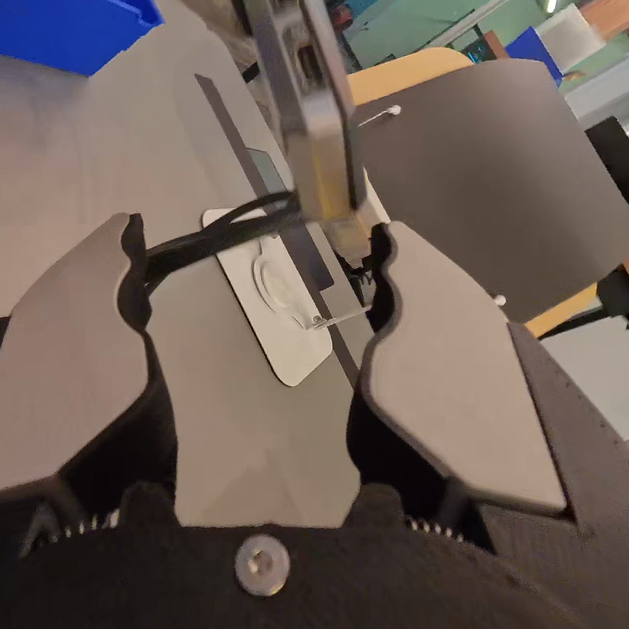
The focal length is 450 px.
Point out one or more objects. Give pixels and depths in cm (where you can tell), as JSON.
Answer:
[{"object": "black cable", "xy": [217, 235]}, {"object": "switch", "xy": [310, 90], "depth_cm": 9.7}]

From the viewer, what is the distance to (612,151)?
165.3 cm

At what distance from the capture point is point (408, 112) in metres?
0.494

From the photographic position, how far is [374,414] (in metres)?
0.075

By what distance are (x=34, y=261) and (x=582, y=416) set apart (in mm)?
333

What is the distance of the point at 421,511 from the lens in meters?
0.075

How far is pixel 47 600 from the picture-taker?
4.8cm

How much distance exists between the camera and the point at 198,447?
0.371 metres

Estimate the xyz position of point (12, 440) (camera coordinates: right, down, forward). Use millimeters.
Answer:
(-45, 18, 63)

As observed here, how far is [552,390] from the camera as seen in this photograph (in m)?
0.083

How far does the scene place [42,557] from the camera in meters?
0.050

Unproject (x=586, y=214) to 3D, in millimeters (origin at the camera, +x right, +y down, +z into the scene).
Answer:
(317, -129, 572)
